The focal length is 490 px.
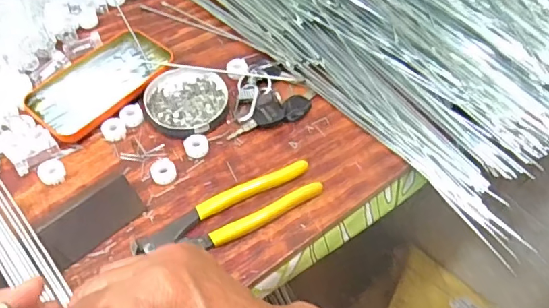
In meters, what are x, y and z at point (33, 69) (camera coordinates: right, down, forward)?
(-0.251, -0.088, 0.500)

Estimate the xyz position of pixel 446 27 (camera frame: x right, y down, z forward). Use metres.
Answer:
(0.176, -0.130, 0.503)

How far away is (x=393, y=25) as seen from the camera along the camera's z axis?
51.1cm

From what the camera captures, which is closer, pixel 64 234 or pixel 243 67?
pixel 64 234

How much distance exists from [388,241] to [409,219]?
7.4 centimetres

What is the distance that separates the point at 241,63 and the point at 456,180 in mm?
242

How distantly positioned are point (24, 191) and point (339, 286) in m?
0.891

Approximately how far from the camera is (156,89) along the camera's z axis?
1.621ft

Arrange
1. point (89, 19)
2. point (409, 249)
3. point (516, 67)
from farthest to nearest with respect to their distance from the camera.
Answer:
point (409, 249) > point (89, 19) > point (516, 67)

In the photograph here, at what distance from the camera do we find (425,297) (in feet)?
3.382

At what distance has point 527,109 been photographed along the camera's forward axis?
18.75 inches

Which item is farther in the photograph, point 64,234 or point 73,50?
point 73,50

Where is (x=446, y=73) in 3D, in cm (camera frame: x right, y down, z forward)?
(17.2, -8.1, 49.0)

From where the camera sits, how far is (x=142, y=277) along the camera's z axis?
238 millimetres

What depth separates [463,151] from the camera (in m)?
0.466

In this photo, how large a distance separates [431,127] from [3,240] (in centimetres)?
38.6

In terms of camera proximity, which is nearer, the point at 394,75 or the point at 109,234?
the point at 109,234

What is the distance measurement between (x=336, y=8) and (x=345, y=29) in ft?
0.093

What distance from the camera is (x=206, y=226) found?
16.10 inches

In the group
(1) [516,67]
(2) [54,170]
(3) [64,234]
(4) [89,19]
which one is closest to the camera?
(3) [64,234]

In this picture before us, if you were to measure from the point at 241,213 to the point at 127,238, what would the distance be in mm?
98

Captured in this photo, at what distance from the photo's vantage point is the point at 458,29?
500 millimetres

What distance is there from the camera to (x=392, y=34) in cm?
50.6
